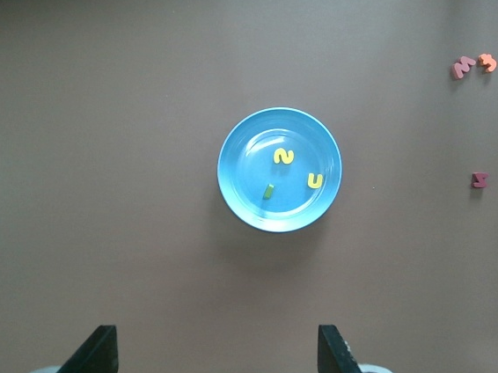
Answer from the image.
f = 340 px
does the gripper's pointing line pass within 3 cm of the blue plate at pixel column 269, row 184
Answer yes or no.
no

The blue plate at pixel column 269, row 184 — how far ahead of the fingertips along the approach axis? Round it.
about 16 in

